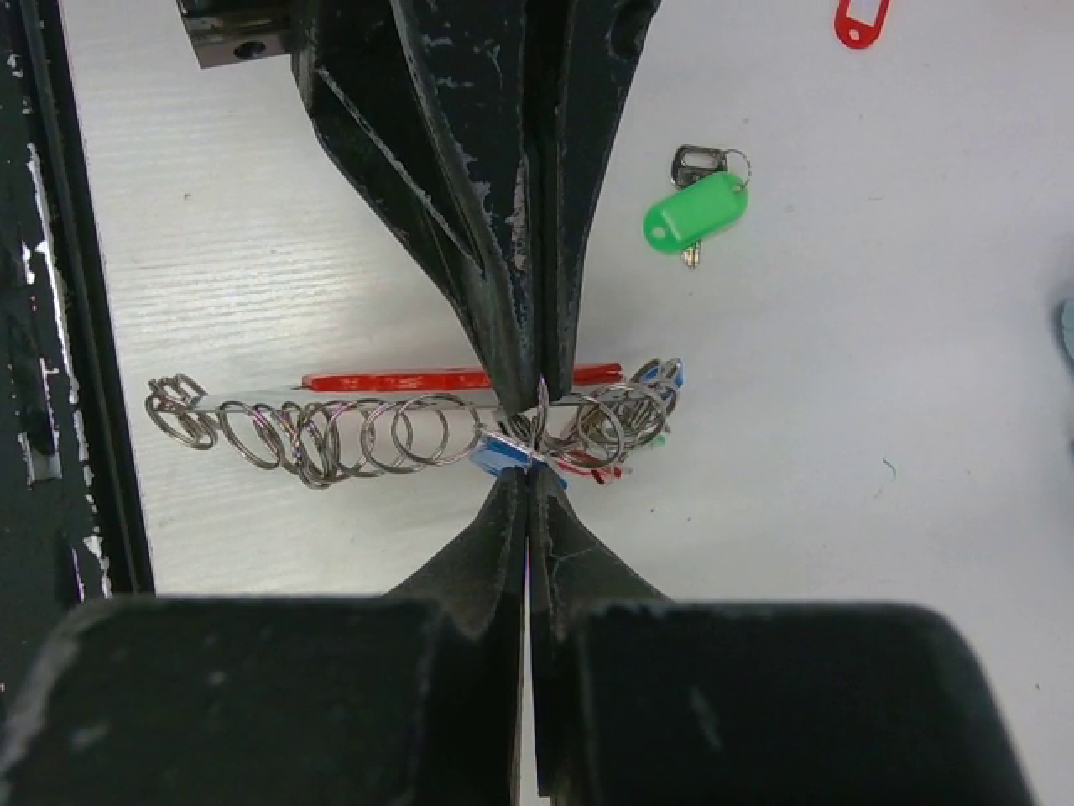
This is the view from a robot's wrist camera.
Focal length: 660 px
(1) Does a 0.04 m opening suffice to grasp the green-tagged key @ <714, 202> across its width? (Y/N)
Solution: Y
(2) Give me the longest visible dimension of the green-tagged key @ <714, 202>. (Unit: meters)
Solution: 0.048
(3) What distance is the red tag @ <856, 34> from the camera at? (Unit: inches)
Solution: 11.7
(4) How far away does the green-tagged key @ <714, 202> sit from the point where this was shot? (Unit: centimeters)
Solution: 27.4
